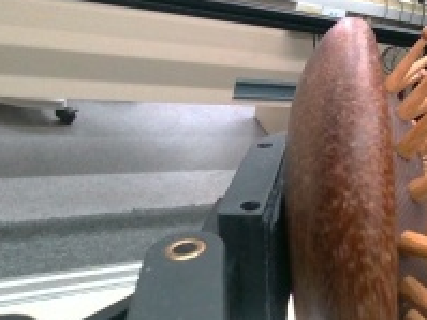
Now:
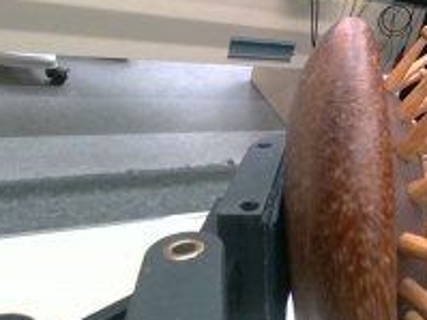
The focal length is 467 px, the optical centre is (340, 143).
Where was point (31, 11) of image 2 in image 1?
[44, 58]
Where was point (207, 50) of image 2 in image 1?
[212, 91]
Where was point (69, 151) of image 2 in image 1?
[76, 191]
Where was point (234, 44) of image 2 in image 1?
[239, 85]
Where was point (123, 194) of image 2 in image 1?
[128, 234]
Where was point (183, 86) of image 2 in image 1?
[188, 124]
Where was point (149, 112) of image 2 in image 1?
[154, 151]
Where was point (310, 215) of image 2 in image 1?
on the gripper
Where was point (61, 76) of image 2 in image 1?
[69, 115]
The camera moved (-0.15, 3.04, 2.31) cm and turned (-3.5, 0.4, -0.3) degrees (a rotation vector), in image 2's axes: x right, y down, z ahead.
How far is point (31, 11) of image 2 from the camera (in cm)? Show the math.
Match in image 1: (44, 58)
Lens distortion: small
Corrected for the turn = (44, 58) rotated by (3.5, -0.4, 0.3) degrees = (36, 26)
Shift in y = 26 - 11 = 15 px
Pixels from centre = 26 - 143 = -117 px
Depth = (focal length * move down - pixels from centre * move ahead) / shift = (467 * 3.04 - (-117) * 2.31) / 15 = (1419.68 - (-270.27)) / 15 = 1689.95 / 15 = 112.7 cm
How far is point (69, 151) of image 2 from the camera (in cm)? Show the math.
Match in image 1: (76, 191)
Lens distortion: small
Corrected for the turn = (76, 191) rotated by (3.5, -0.4, 0.3) degrees = (73, 161)
Shift in y = 161 - 151 = 10 px
Pixels from centre = 161 - 143 = 18 px
Depth = (focal length * move down - pixels from centre * move ahead) / shift = (467 * 3.04 - 18 * 2.31) / 10 = (1419.68 - 41.58) / 10 = 1378.1 / 10 = 137.8 cm
